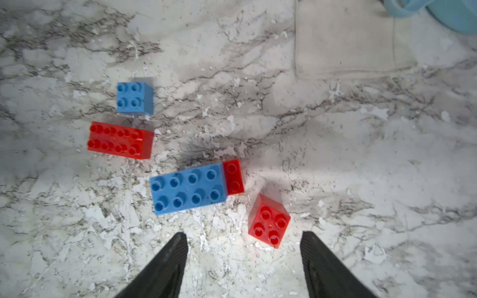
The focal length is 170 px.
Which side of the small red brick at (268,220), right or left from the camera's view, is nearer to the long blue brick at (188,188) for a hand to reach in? left
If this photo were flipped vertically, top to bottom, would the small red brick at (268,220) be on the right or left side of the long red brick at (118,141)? right
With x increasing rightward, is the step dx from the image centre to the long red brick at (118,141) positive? no
